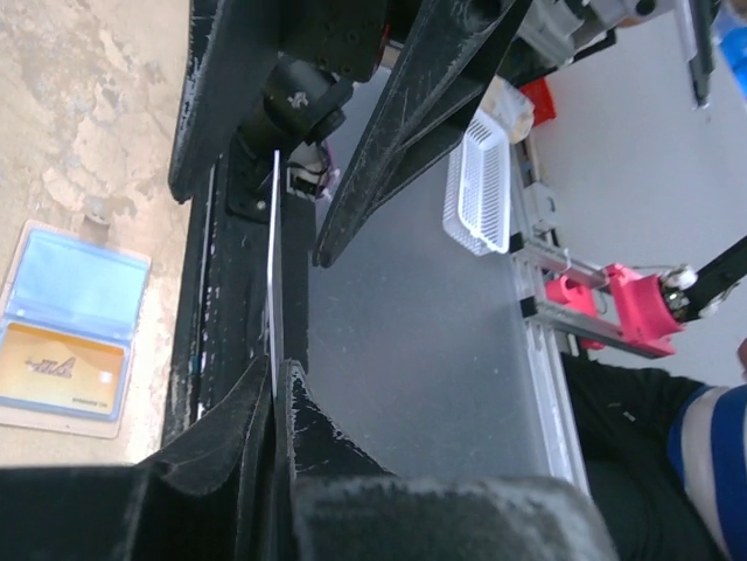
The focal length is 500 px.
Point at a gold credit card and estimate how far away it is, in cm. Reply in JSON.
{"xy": [57, 371], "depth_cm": 37.6}
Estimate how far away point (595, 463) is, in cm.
78.6
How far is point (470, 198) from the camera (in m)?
0.781
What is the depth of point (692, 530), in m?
0.805
